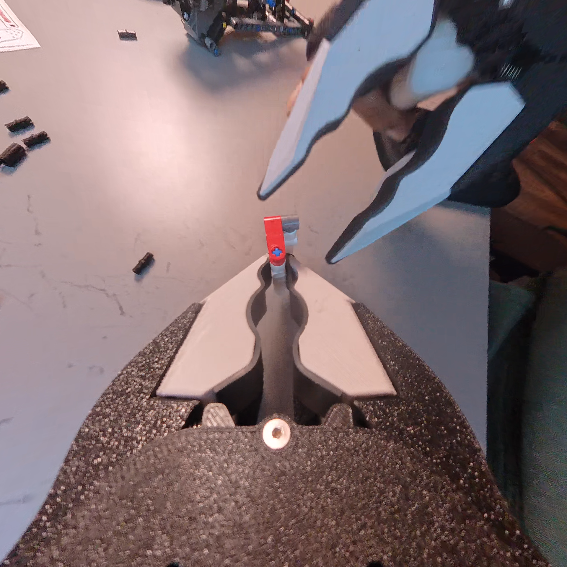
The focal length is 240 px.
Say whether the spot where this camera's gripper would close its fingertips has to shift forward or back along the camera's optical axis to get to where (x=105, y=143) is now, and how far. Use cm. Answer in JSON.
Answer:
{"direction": "forward", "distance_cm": 3.5}

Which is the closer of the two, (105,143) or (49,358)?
(49,358)

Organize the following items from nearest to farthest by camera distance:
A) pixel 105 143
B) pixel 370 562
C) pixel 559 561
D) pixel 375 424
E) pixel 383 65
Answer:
pixel 370 562
pixel 375 424
pixel 383 65
pixel 559 561
pixel 105 143

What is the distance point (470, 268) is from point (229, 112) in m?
0.283

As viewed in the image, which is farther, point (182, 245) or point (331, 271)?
point (331, 271)

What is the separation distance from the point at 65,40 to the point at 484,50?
33.1cm

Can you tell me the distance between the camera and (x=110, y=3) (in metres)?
0.251

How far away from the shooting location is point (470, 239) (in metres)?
0.251

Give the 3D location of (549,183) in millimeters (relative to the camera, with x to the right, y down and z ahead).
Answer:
(1995, -747, 1782)

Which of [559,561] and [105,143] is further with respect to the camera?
[105,143]

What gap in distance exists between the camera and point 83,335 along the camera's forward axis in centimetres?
13.7

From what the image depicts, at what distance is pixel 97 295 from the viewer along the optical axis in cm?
14.6

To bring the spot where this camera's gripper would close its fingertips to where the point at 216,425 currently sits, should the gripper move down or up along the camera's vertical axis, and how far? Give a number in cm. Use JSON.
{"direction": "down", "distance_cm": 4.8}

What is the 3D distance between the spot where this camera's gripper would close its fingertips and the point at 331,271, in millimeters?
58

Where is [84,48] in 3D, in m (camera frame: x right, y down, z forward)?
(-0.183, -0.216, 0.219)

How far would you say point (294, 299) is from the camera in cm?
10.7

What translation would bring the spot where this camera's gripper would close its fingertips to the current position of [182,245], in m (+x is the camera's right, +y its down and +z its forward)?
(-0.073, -0.013, 0.019)

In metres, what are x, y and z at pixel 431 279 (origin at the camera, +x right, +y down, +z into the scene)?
(0.136, -0.004, 0.218)

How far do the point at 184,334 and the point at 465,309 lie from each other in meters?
0.237

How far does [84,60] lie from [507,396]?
0.456m

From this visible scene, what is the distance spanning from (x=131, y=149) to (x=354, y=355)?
22.6 cm

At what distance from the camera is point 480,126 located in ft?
0.334

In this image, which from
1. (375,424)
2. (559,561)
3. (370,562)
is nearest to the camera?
(370,562)

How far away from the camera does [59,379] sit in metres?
0.127

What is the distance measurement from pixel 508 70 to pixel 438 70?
0.092 ft

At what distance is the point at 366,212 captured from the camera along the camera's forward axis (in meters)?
0.121

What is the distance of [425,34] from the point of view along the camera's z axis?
93 mm
